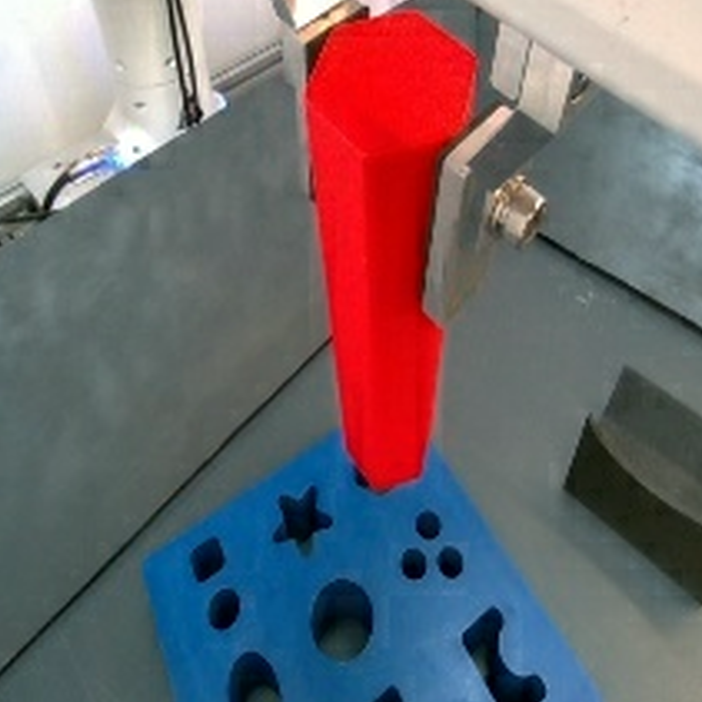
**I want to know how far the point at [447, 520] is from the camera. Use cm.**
I'd estimate 39.3 cm.

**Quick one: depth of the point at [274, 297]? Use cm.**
Around 52.7 cm.

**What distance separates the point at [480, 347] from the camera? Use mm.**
It's 553 mm away.

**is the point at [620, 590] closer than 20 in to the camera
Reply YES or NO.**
YES

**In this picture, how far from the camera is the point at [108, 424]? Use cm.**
It's 43.9 cm away.

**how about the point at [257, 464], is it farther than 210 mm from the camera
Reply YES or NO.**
YES

